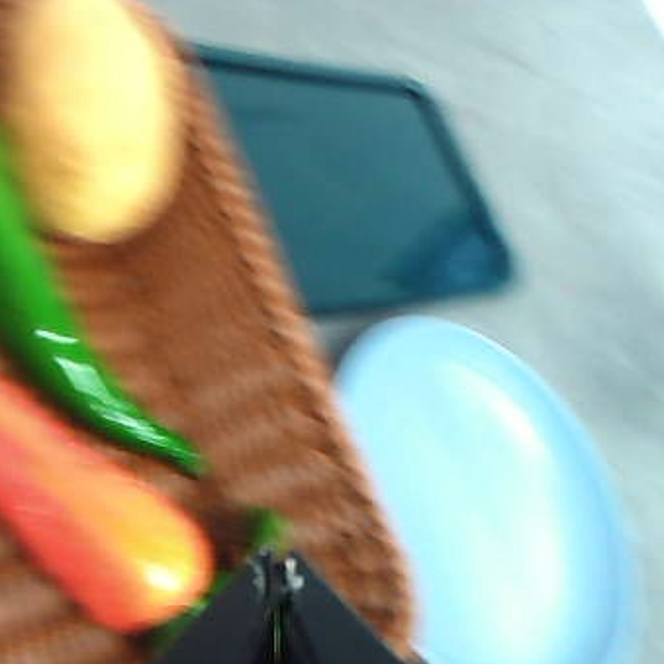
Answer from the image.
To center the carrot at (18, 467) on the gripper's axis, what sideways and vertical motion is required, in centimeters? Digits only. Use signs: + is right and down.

[-7.9, 4.2]

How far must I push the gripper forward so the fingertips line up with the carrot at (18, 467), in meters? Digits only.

0.133

